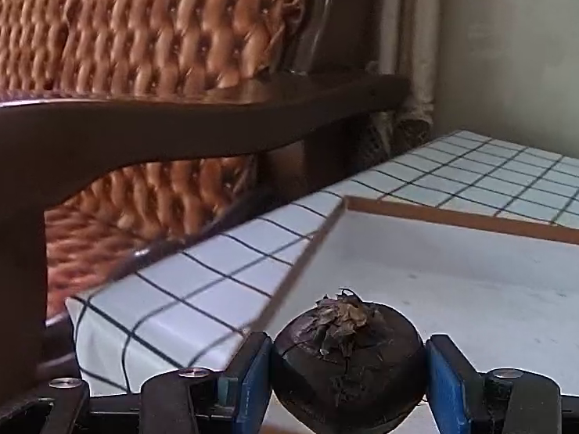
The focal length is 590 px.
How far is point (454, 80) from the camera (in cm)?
78.1
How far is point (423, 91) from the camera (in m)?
0.772
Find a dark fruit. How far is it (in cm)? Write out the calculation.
Position in the image: (348, 367)
Opposite edges: (299, 316), (402, 420)
Size in pixels = √((402 − 299)² + (420 − 316)²) = 146 px
True size ≈ 3.5 cm
Distance = focal length × true size ÷ size in pixels = 590 × 3.5 ÷ 146 = 14.1 cm
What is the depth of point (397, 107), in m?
0.789
